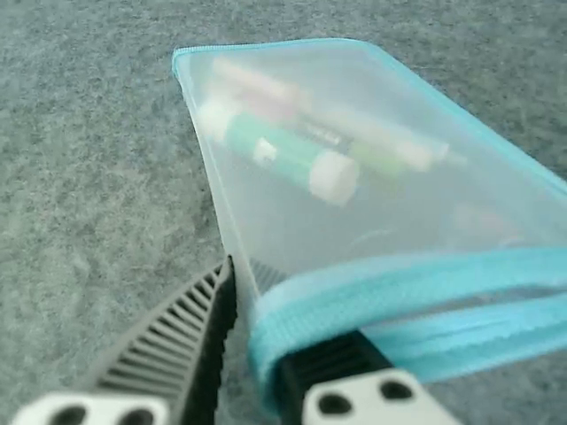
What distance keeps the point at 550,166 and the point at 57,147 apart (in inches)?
9.15

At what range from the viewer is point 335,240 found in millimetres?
159

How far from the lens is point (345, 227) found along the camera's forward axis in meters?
0.163

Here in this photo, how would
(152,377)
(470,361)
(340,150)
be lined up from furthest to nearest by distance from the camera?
(340,150), (470,361), (152,377)

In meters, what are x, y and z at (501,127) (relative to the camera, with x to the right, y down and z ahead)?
(0.109, -0.041, 0.195)

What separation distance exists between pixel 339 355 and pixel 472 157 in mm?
136

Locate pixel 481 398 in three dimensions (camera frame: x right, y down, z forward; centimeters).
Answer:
(7.5, 6.9, 14.7)

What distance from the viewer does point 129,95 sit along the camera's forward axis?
0.213 metres

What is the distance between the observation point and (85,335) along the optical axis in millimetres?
151

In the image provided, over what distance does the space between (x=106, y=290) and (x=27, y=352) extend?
0.112 ft

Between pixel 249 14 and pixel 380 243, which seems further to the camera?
pixel 249 14

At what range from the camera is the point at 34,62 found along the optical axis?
22.9 cm

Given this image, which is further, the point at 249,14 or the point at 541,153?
the point at 249,14

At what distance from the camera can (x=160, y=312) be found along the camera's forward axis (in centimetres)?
9.5

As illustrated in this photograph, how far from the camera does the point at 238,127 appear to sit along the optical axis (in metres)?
0.189

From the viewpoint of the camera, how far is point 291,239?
15.5cm

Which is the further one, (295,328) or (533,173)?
(533,173)

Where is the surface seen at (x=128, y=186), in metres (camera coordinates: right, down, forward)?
(-0.067, -0.011, 0.182)

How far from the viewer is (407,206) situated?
0.168 meters

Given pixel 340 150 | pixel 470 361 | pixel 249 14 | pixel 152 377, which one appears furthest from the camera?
pixel 249 14

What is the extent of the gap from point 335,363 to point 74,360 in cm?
11.1

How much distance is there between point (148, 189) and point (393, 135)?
0.115m

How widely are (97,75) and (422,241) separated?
0.622ft
